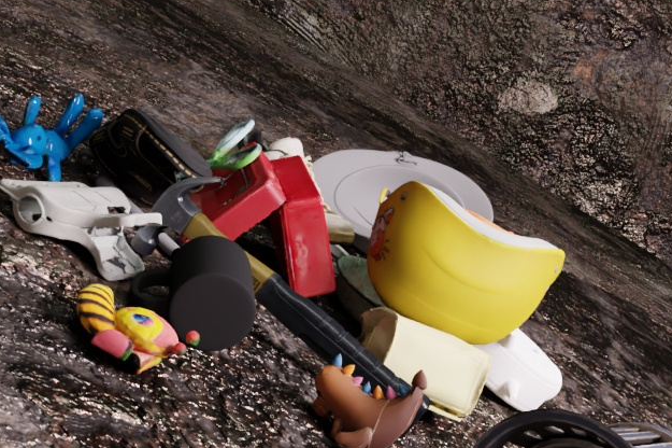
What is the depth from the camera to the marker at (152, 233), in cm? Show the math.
Opposite edges: (94, 181), (174, 253)
True span across the line of sight: about 11.6 cm
Span in pixels = sqrt((174 - 94)^2 + (253 - 181)^2) = 108 px
Focal length: about 990 px
Distance = focal length * true span / span in pixels = 990 * 11.6 / 108 = 106.3 cm
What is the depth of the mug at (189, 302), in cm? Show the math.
Opposite edges: (131, 293), (254, 293)
True span across the line of sight: about 11.3 cm
Span in pixels = 254 - 131 = 123 px
Distance = focal length * true span / span in pixels = 990 * 11.3 / 123 = 91.0 cm
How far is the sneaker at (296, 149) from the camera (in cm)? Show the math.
Opposite edges: (262, 132), (347, 243)
True span across the line of sight: about 18.5 cm
Span in pixels = sqrt((347 - 262)^2 + (243 - 132)^2) = 140 px
Distance = focal length * true span / span in pixels = 990 * 18.5 / 140 = 130.8 cm
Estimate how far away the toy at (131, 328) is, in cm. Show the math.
Opposite edges: (79, 290), (180, 354)
True span across the line of sight: about 9.8 cm
Span in pixels = sqrt((180 - 79)^2 + (354 - 290)^2) = 120 px
Distance = focal length * true span / span in pixels = 990 * 9.8 / 120 = 80.8 cm
